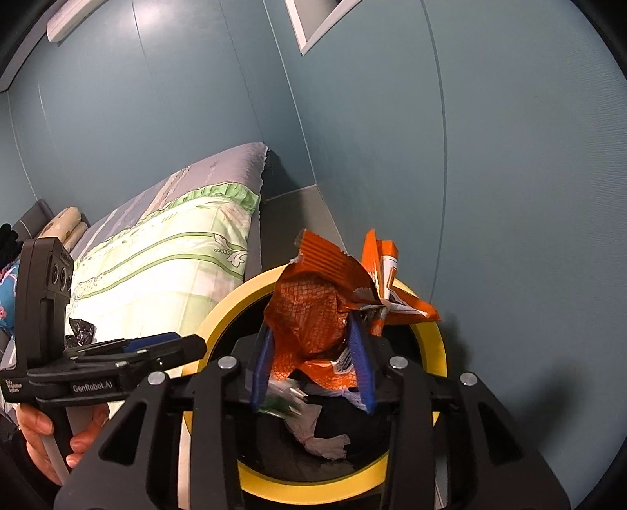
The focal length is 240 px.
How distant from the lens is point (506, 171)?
11.3 centimetres

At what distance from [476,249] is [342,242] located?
0.99 meters

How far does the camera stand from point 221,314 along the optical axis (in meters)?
0.27

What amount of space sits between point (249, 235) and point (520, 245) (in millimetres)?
590

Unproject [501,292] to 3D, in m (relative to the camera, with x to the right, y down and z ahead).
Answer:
(0.151, 0.030, 0.148)

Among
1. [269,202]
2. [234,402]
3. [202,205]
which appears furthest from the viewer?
[269,202]

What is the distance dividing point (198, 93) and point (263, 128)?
52.3 cm

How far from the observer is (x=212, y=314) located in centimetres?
26.9

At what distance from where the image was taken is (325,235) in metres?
1.25

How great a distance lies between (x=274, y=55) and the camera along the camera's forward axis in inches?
43.31

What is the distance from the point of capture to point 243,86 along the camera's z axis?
3.936 feet

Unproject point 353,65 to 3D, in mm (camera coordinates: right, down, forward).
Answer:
(63, -298, 289)

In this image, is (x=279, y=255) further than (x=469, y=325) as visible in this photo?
Yes

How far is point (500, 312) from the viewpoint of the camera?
15.2 centimetres

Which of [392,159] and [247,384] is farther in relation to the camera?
[392,159]

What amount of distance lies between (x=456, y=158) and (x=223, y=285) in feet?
1.34

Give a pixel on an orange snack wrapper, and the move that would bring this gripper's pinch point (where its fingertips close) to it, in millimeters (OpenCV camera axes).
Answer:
(310, 314), offset (-3, -8, -15)

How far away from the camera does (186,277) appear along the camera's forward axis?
0.39 metres
